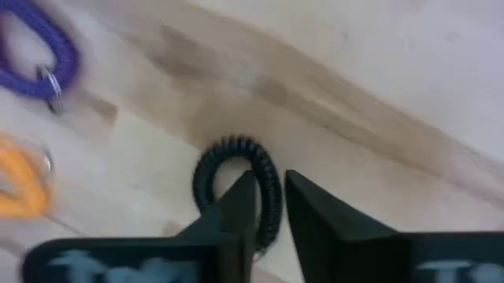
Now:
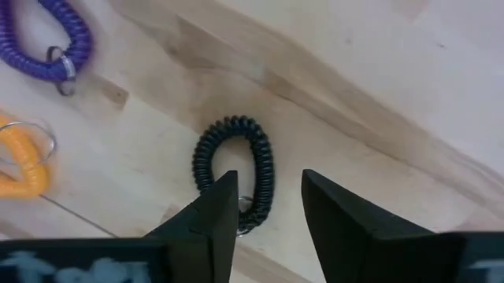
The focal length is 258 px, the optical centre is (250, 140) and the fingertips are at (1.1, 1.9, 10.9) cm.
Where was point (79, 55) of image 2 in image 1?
[66, 72]
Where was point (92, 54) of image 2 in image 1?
[79, 70]
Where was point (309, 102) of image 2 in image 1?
[307, 107]
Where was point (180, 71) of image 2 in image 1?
[169, 82]
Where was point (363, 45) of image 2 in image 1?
[361, 44]
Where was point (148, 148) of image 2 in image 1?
[143, 163]
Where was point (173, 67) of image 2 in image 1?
[162, 79]
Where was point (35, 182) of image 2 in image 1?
[34, 201]
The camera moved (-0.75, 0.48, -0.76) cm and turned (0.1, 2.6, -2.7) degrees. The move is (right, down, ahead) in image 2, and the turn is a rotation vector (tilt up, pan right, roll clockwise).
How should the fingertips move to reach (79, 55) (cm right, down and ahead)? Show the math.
Same point in image 1: (66, 72)
Lens distortion: small
Corrected for the turn = (66, 72) rotated by (-0.1, -2.6, 2.7) degrees = (51, 61)
Shift in x = 51 - 79 = -28 px
Pixels from centre = 51 - 250 = -199 px
Depth = (focal length * move right - pixels from centre * move ahead) / shift = (258 * (-0.75) - (-199) * (-0.76)) / (-28) = (-193.5 - 151.24) / (-28) = -344.74 / (-28) = 12.3 cm
Right of the camera ~ -8.3 cm
Down from the camera ~ -4.1 cm
Offset = (right, down, depth) - fingertips = (-8.3, -4.1, 12.3) - (1.1, 1.9, 10.9) = (-9.4, -6.0, 1.4) cm
Between the fingers? no
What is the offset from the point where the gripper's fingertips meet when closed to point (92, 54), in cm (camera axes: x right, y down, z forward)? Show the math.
Same point in image 1: (79, 70)
Lens distortion: small
Corrected for the turn = (79, 70) rotated by (-0.1, -2.6, 2.7) degrees = (65, 60)
Shift in x = 65 - 92 = -27 px
Pixels from centre = 65 - 250 = -185 px
Depth = (focal length * move right - pixels from centre * move ahead) / shift = (258 * (-0.75) - (-185) * (-0.76)) / (-27) = (-193.5 - 140.6) / (-27) = -334.1 / (-27) = 12.4 cm
Right of the camera = (x - centre x) * depth / focal length = (92 - 250) * 12.4 / 258 = -7.6 cm
Down from the camera = (y - centre y) * depth / focal length = (54 - 140) * 12.4 / 258 = -4.1 cm
Offset = (right, down, depth) - fingertips = (-7.6, -4.1, 12.4) - (1.1, 1.9, 10.9) = (-8.7, -6.0, 1.5) cm
Between the fingers? no
